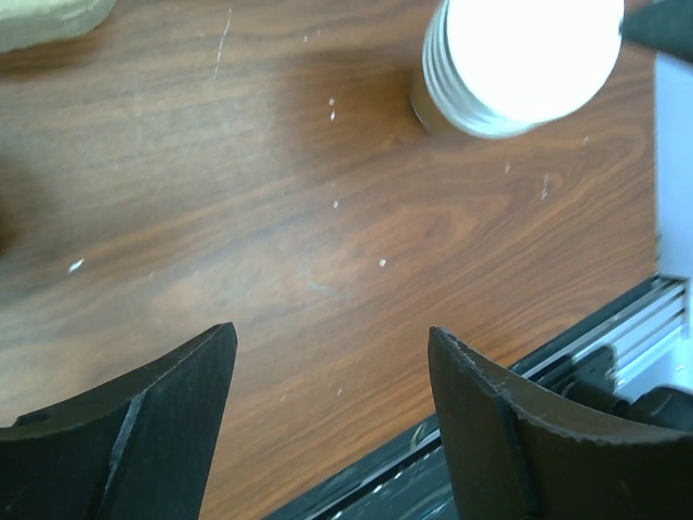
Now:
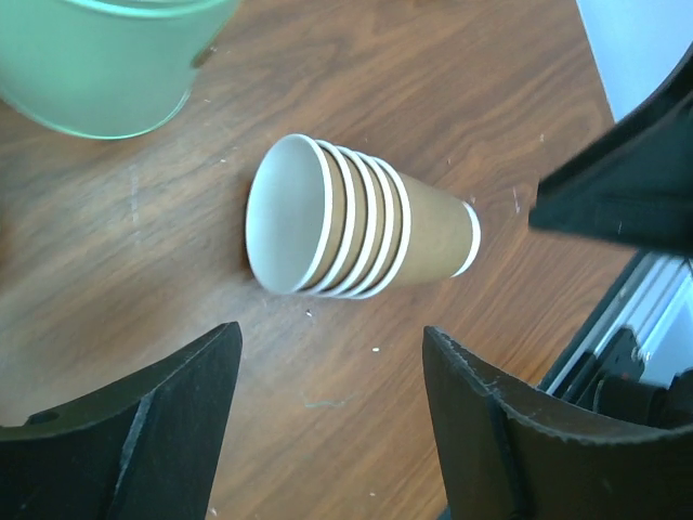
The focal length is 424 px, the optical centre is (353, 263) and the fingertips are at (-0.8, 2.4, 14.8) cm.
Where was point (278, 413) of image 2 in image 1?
[283, 279]
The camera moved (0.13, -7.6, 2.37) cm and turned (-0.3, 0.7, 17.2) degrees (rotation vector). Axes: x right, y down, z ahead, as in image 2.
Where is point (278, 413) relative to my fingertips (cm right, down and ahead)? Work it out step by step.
Match in image 1: (283, 279)
Lens distortion: small
Corrected for the turn = (283, 279) rotated by (0.3, -0.7, -17.2) degrees = (285, 298)
Disparity in y = 298 - 413 = -115 px
Pixels from centre = 298 - 263 = 35 px
Depth = (focal length · move down - pixels from centre · move ahead) / disparity = (424 · (-7.6) - 35 · 2.37) / (-115) = (-3222.4 - 82.95) / (-115) = -3305.35 / (-115) = 28.7 cm
Right of the camera = (x - centre x) · depth / focal length = (278 - 353) · 28.7 / 424 = -5.1 cm
Down from the camera = (y - centre y) · depth / focal length = (413 - 263) · 28.7 / 424 = 10.2 cm
From the fingertips = (right, down, depth) - fingertips = (-5.1, 10.2, 28.7) - (-0.8, 2.4, 14.8) = (-4.3, 7.8, 13.9) cm
Between the fingers? no
